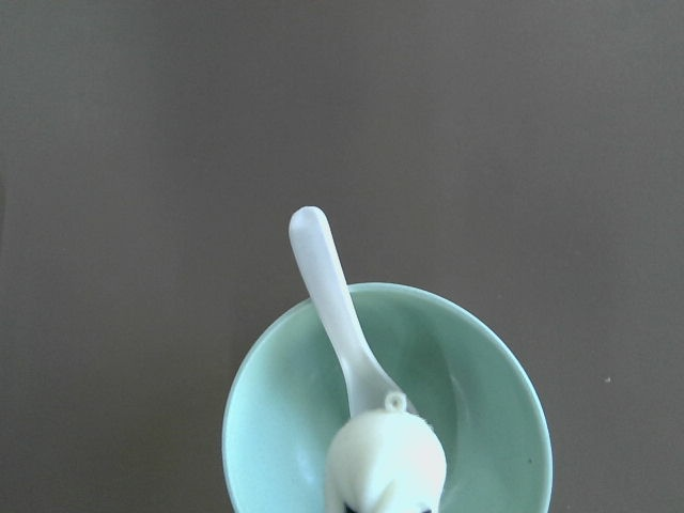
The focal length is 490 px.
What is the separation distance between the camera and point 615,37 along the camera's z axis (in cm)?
24.4

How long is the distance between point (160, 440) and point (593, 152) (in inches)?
10.93

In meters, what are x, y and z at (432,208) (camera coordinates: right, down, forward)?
(0.046, -0.024, 0.258)

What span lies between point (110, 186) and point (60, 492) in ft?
0.612

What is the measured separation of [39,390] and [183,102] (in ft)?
0.654

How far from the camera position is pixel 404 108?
0.876 feet

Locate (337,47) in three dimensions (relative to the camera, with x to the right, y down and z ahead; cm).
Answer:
(-0.3, -11.8, 28.0)

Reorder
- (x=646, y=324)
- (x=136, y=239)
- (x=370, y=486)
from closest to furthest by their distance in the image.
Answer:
(x=370, y=486) → (x=646, y=324) → (x=136, y=239)

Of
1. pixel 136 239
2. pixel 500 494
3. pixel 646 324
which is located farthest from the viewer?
pixel 136 239

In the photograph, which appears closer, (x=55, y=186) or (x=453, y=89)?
(x=453, y=89)

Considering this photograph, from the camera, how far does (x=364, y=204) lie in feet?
0.874

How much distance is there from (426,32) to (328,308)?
16.6cm

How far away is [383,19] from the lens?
27.5 centimetres

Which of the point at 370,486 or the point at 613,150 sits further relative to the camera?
the point at 613,150

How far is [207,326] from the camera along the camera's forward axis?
28.2cm

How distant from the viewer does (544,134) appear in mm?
248

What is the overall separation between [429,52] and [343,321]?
0.157 metres

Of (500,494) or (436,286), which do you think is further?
(436,286)

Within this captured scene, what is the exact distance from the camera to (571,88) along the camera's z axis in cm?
24.7

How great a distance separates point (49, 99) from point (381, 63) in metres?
0.222

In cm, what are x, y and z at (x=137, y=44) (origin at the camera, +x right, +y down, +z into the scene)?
(-13.1, -13.4, 31.4)

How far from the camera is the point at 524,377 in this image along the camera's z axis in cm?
18.5

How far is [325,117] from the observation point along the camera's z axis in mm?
277
